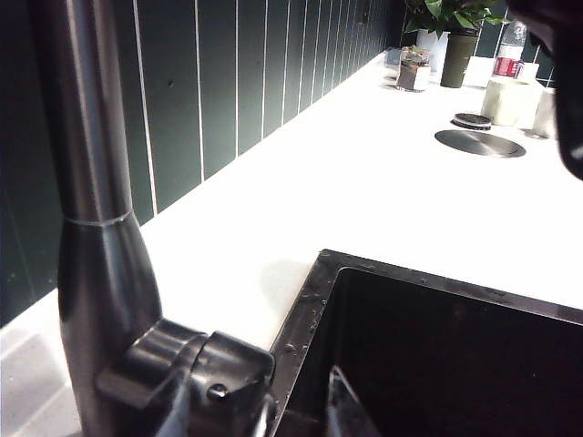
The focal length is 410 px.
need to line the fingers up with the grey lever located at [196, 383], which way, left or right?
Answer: Going by the photo, left.
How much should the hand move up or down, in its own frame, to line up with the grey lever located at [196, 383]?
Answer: It's 5.5 cm down in the gripper's frame.
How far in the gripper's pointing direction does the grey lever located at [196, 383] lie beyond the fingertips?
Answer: That'd be 4.6 cm.
